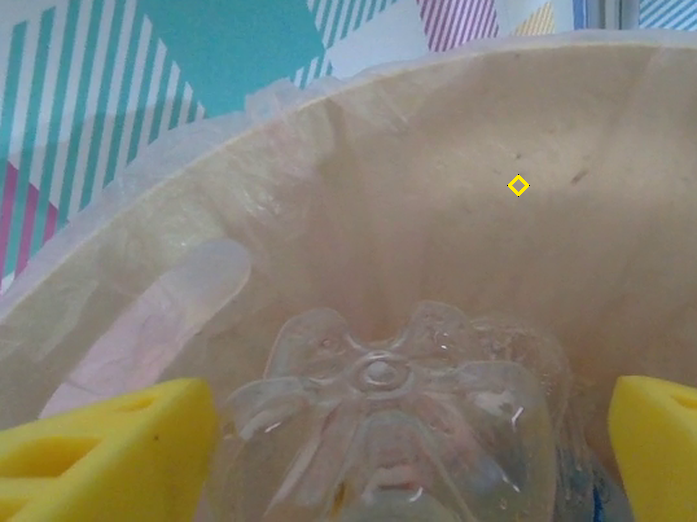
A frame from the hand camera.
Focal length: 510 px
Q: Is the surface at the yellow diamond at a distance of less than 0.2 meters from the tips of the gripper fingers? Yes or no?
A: yes
